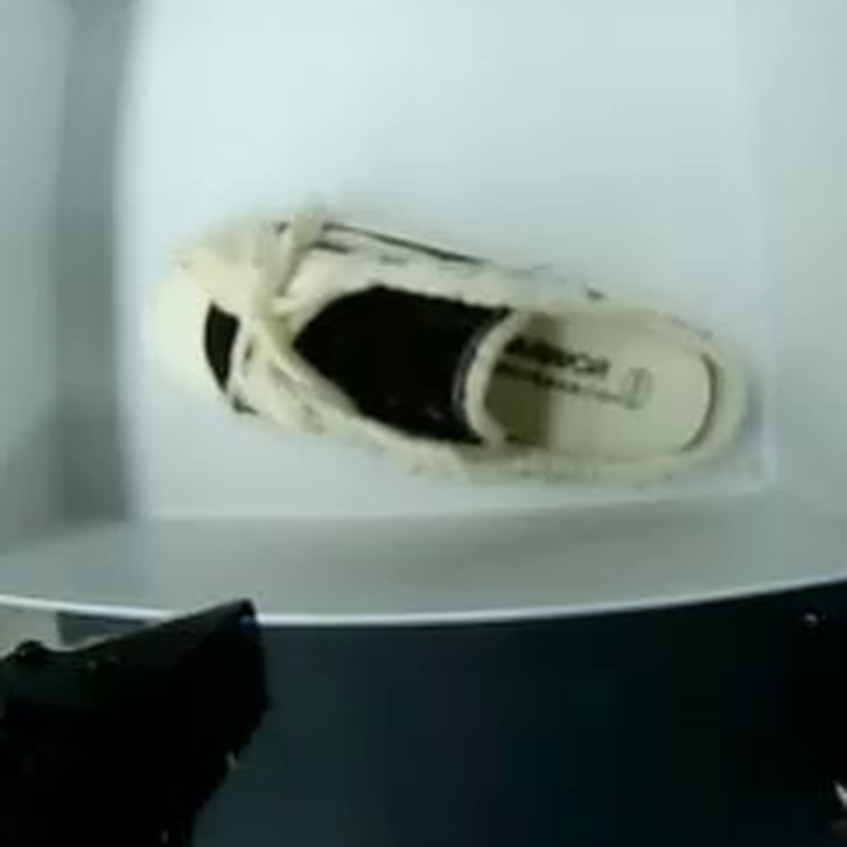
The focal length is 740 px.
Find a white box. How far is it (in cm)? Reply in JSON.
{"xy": [523, 8], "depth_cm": 34.0}
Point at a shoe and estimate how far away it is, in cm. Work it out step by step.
Pixel: (446, 358)
Edge pixels: (421, 466), (474, 259)
Span in the image = √((474 - 421)² + (466 - 259)²) = 214 px
Physical span ≈ 8.0 cm
Distance from the camera = focal length · physical span / span in the image = 740 · 8.0 / 214 = 27.7 cm
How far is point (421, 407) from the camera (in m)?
0.274
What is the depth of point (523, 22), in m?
0.340
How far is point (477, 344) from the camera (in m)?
0.262
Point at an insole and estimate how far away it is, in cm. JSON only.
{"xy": [586, 383], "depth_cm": 31.7}
